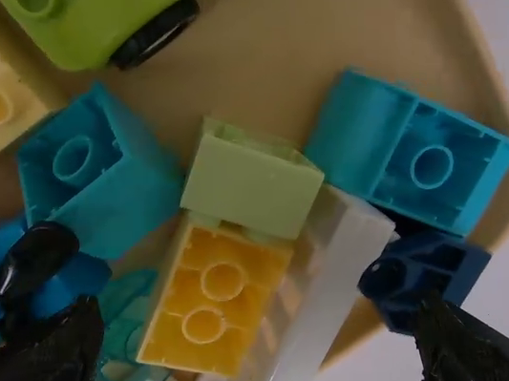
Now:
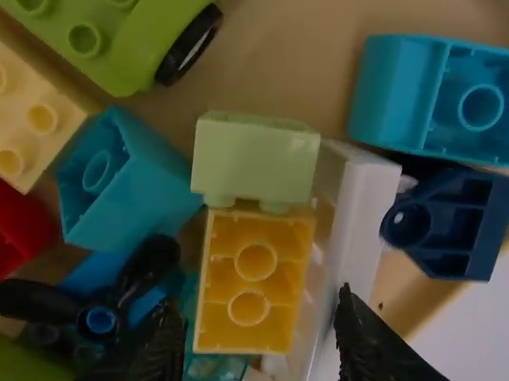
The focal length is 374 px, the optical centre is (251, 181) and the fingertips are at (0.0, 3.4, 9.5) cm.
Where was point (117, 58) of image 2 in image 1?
[71, 27]
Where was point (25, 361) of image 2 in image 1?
out of view
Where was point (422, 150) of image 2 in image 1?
[371, 196]
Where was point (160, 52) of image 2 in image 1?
[123, 34]
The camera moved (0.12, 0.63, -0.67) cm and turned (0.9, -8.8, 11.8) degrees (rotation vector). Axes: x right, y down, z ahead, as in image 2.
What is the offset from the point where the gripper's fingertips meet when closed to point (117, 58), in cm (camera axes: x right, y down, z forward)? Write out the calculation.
Match in image 1: (71, 27)
Lens distortion: small
Without the rotation = (71, 27) rotated by (-0.9, 8.8, -11.8) degrees = (113, 75)
Disparity in y = 75 - 58 = 17 px
Pixels from centre = 75 - 181 = -106 px
Depth = (focal length * move down - pixels from centre * move ahead) / disparity = (374 * 0.63 - (-106) * (-0.67)) / 17 = (235.62 - 71.02) / 17 = 164.6 / 17 = 9.7 cm
Right of the camera = (x - centre x) * depth / focal length = (117 - 251) * 9.7 / 374 = -3.5 cm
Down from the camera = (y - centre y) * depth / focal length = (58 - 181) * 9.7 / 374 = -3.2 cm
From the fingertips = (right, down, depth) - fingertips = (-3.5, -3.2, 9.7) - (0.0, 3.4, 9.5) = (-3.5, -6.6, 0.2) cm
Is that point where the fingertips would close? no
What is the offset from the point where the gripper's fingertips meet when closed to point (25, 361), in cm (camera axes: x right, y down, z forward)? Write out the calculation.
Match in image 1: out of view, so can't triangulate
Depth ~ 12.2 cm
Right of the camera ~ -7.5 cm
Down from the camera ~ 6.0 cm
From the fingertips = (right, down, depth) - fingertips = (-7.5, 6.0, 12.2) - (0.0, 3.4, 9.5) = (-7.5, 2.6, 2.7) cm
Is that point where the fingertips would close? no
